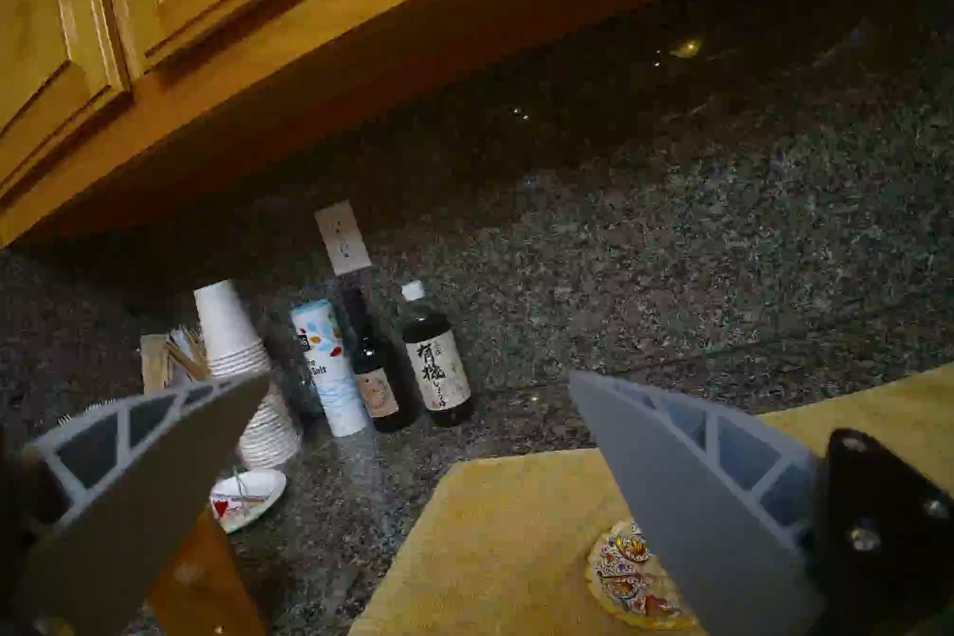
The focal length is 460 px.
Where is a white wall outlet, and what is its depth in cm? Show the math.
Pixel: (343, 240)
Endpoints: (331, 205), (354, 270)
Size in pixels = √((354 − 331)² + (270 − 205)²) = 69 px
Actual size ≈ 11.0 cm
Distance = focal length × actual size / size in pixels = 460 × 11.0 / 69 = 73.3 cm
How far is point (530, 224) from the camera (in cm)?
63.0
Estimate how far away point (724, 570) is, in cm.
6.0
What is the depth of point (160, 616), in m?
0.29
